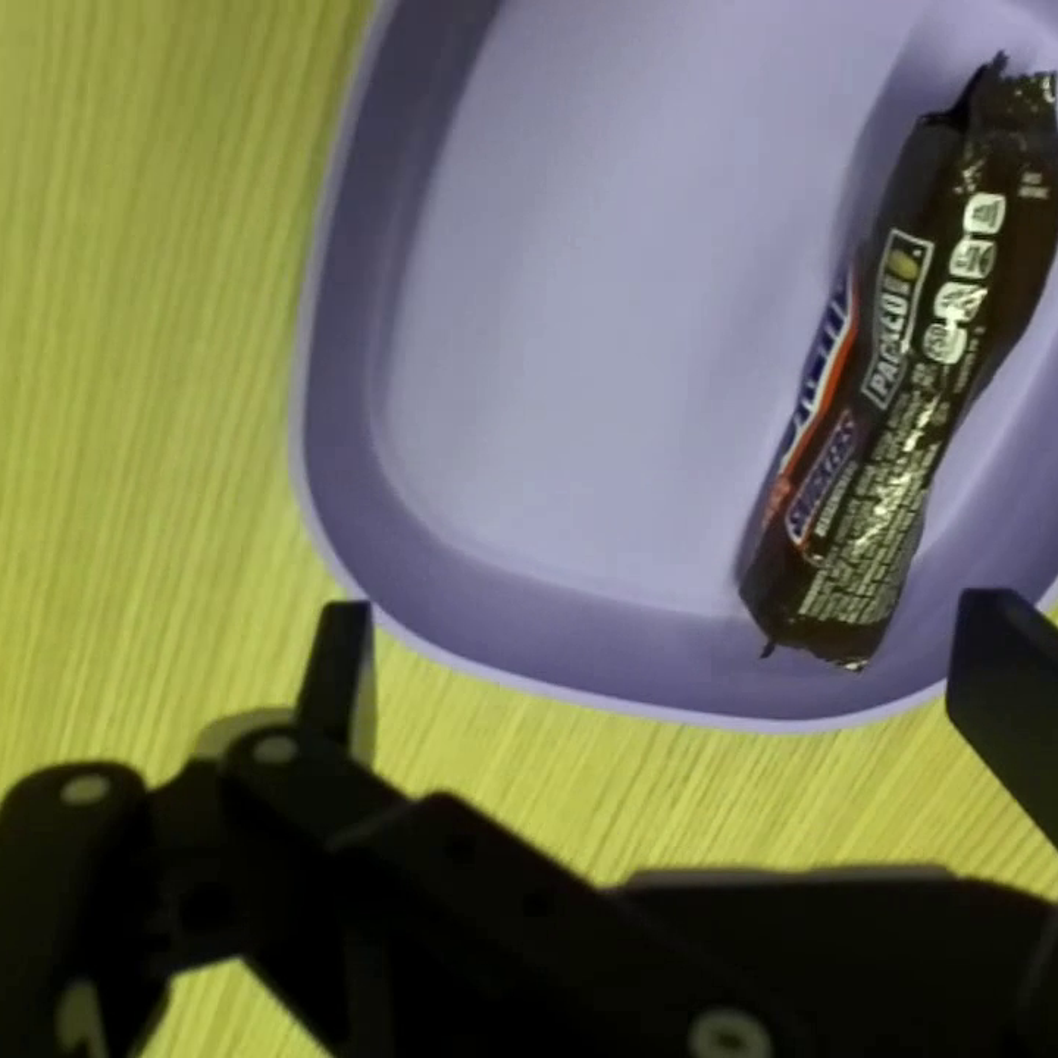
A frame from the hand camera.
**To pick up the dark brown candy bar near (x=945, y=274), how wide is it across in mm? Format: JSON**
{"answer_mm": 38}

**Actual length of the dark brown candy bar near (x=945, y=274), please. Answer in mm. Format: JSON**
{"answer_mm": 134}

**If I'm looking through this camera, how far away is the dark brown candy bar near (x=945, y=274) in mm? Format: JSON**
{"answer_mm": 210}

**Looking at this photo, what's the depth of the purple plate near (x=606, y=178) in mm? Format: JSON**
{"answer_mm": 233}

